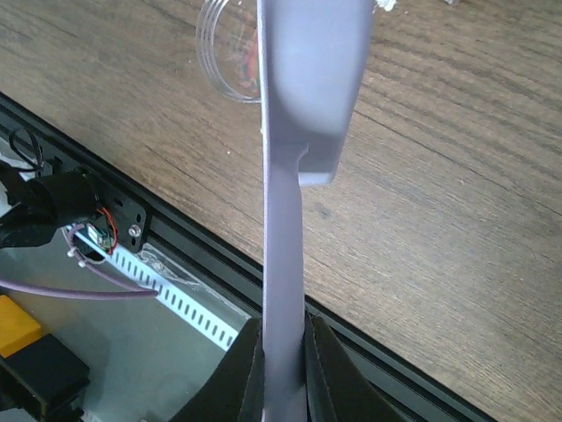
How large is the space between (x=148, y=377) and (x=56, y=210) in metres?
0.282

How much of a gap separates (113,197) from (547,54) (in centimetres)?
42.7

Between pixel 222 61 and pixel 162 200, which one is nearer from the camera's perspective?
pixel 222 61

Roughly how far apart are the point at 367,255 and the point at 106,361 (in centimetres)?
46.8

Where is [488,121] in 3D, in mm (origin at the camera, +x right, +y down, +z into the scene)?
(147, -63, 244)

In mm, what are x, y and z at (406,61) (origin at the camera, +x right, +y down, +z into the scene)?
(93, -110, 255)

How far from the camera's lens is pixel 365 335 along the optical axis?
0.333m

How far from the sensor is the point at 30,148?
0.455 meters

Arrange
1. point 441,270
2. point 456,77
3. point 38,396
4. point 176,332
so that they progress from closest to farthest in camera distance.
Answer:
point 456,77 → point 441,270 → point 176,332 → point 38,396

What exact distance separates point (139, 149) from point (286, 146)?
1.102 ft

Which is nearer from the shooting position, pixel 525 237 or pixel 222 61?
pixel 525 237

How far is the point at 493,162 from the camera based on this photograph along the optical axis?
9.81 inches

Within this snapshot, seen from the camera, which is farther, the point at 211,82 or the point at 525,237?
the point at 211,82

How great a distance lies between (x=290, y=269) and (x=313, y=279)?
0.866ft

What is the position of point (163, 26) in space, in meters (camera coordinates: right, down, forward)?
(-0.115, -0.180, 0.335)

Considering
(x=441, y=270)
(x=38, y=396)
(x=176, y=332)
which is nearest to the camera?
(x=441, y=270)

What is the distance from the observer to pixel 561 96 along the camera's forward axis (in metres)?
0.223

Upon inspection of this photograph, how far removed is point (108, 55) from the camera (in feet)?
1.226

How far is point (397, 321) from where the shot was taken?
315mm

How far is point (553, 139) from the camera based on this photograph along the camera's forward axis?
0.231 m

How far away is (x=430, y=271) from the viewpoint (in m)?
0.290

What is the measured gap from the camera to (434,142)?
262 millimetres
